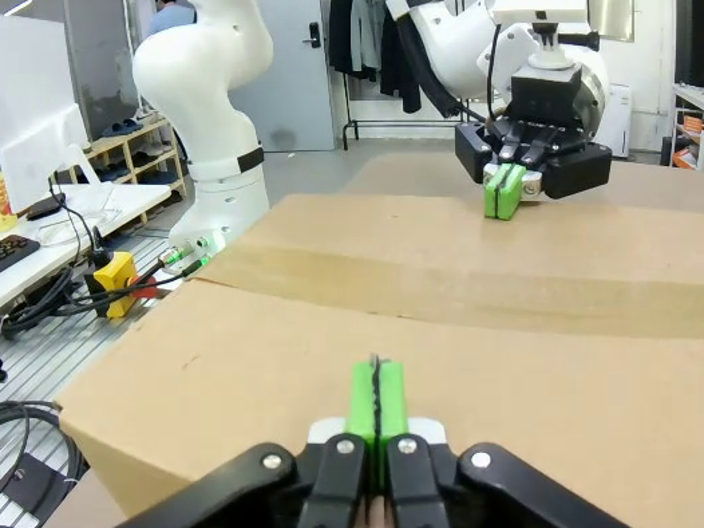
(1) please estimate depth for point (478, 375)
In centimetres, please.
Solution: Its depth is about 16.2 cm.
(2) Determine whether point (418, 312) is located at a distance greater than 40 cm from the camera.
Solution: no
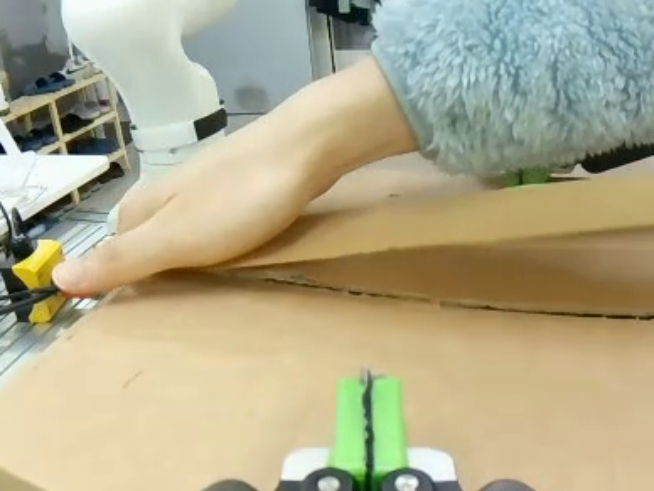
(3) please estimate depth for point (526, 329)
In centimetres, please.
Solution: Its depth is about 19.1 cm.
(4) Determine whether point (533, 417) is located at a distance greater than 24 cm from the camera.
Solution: no
